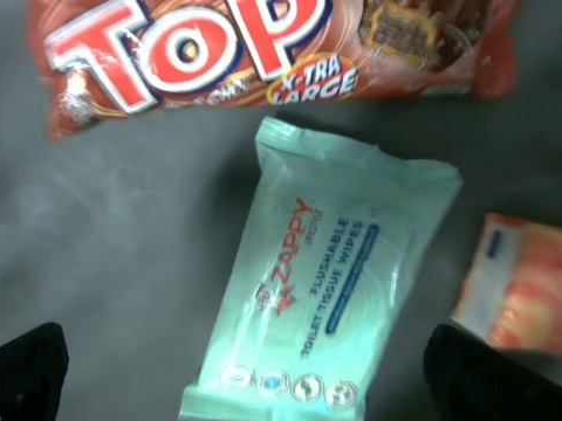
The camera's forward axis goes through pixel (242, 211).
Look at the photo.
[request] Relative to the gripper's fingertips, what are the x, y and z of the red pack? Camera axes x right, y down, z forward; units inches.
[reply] (-1.3, -3.3, 1.0)
